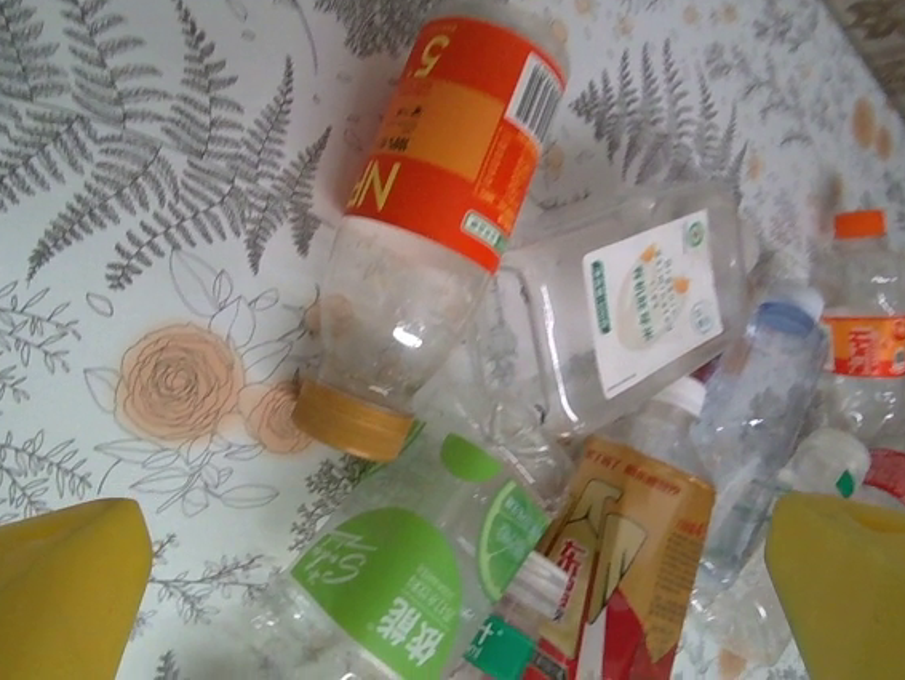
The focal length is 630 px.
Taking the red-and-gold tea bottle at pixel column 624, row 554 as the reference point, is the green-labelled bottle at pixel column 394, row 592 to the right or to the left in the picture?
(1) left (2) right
1
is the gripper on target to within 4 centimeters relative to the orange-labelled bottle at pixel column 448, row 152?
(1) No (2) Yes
2
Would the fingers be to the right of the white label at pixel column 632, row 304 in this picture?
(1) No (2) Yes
1
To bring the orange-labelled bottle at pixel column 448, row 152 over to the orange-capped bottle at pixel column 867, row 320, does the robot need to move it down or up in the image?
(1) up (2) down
2
